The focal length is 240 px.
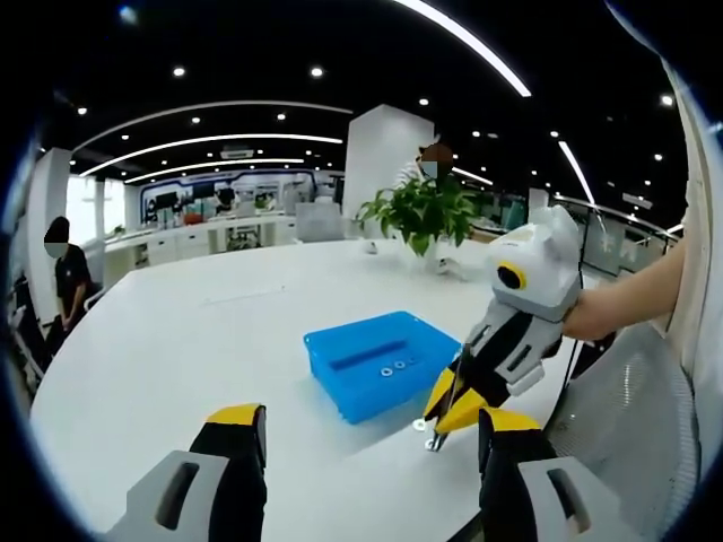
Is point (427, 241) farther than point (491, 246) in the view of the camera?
Yes

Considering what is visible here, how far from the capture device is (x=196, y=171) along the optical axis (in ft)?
12.025

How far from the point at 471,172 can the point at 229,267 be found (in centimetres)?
514.0

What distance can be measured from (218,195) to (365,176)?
330.9cm

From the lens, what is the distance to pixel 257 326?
0.392 meters

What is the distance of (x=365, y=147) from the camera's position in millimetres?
2929

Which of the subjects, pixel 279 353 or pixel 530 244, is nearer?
pixel 530 244

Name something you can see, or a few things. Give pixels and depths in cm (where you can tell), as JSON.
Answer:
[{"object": "container", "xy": [340, 359], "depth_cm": 31.8}, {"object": "washer", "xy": [420, 425]}, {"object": "potted plant", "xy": [424, 216], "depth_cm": 66.1}, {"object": "tweezers", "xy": [449, 404], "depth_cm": 17.1}]

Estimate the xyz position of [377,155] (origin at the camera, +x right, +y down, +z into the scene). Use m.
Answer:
(0.036, -1.812, 2.739)

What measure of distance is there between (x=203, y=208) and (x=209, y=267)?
15.226ft

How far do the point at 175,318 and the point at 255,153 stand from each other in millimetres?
5352

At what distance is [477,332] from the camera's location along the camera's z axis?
0.205m

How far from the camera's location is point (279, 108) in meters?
2.814

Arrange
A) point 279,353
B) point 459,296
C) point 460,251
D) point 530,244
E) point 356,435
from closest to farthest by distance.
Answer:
point 530,244 < point 356,435 < point 279,353 < point 459,296 < point 460,251

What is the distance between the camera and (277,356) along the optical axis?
32.4 cm

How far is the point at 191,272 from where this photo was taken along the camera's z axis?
0.645 meters

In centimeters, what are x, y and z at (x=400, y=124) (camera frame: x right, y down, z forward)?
(34.8, -232.6, 266.5)

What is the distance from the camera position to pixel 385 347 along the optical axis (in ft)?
1.167
